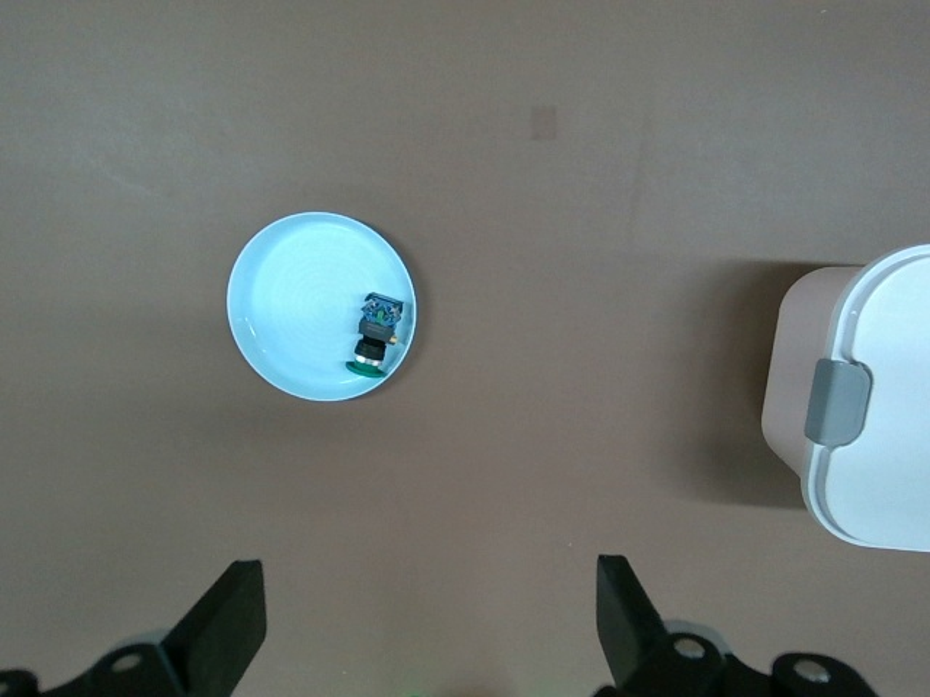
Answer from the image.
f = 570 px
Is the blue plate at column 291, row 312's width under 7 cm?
No.
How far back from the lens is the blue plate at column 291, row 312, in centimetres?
56 cm.
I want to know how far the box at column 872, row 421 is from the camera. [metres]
0.41 m.
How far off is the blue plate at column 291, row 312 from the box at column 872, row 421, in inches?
20 in.
